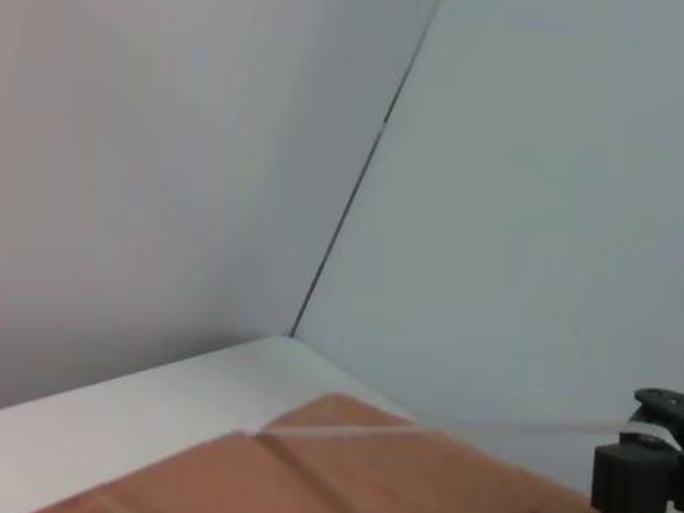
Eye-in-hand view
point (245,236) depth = 0.846 meters
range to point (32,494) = 0.594 meters
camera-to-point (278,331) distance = 0.958 meters
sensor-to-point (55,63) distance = 0.627 meters
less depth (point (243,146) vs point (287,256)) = point (243,146)
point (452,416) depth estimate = 0.891 meters
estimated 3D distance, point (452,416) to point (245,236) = 0.255 meters
